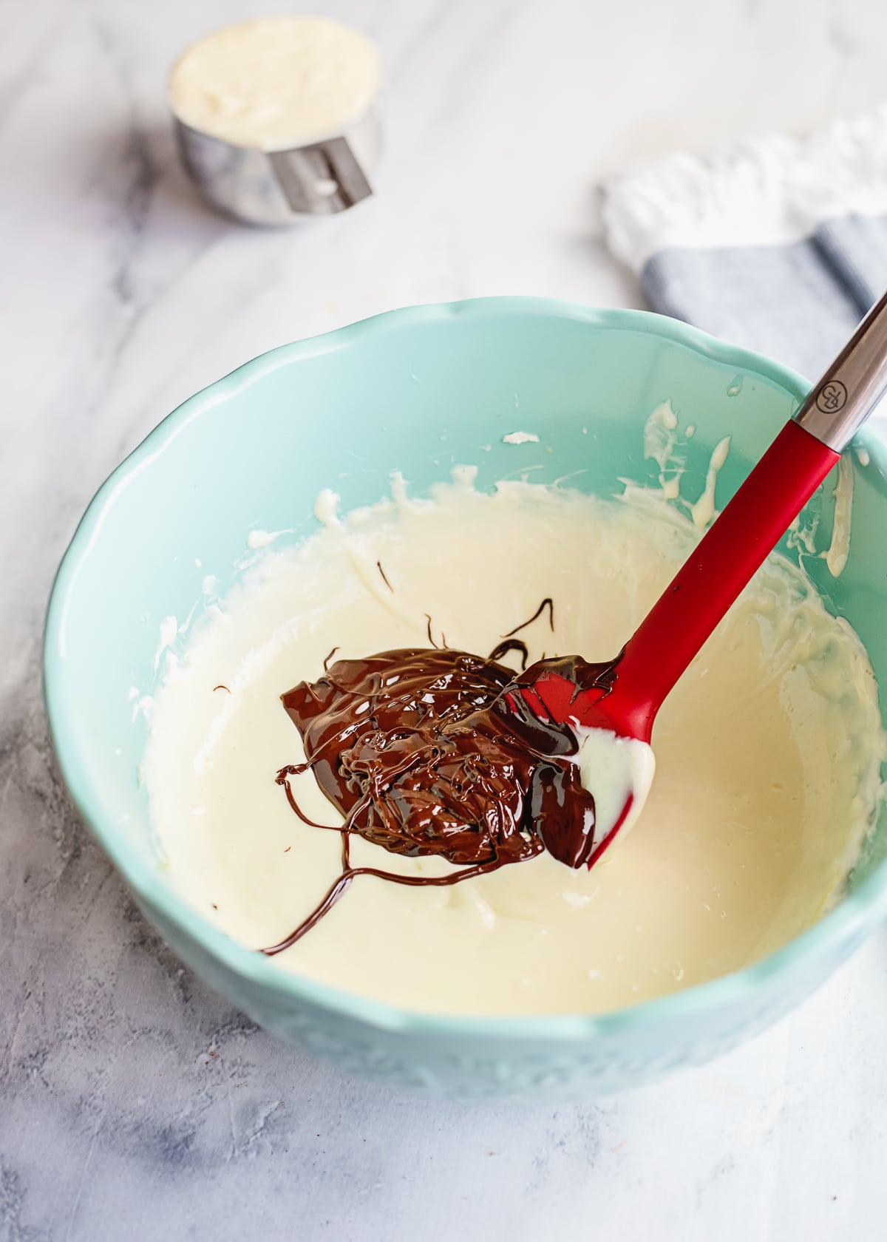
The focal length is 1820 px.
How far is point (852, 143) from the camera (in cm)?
75.8
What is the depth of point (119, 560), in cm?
56.4
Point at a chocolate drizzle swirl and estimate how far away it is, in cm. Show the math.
Pixel: (441, 761)
Opposite edges: (282, 769), (578, 772)
Size in pixels = √((578 − 282)² + (772 − 769)²) = 296 px
Physical size ≈ 9.6 cm
Distance = focal length × physical size / size in pixels = 1820 × 9.6 / 296 = 59.0 cm
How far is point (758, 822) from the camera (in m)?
0.574
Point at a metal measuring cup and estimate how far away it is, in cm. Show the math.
Pixel: (282, 173)
Opposite edges: (188, 175), (374, 165)
Size in pixels = √((374 − 188)² + (175 − 165)²) = 186 px
Physical size ≈ 7.4 cm
Distance = focal length × physical size / size in pixels = 1820 × 7.4 / 186 = 72.4 cm
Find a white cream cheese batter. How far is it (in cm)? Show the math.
Pixel: (537, 915)
Opposite edges: (154, 737), (875, 776)
Size in pixels = √((875 − 154)² + (776 − 737)²) = 722 px
Physical size ≈ 23.1 cm
Distance = focal length × physical size / size in pixels = 1820 × 23.1 / 722 = 58.2 cm
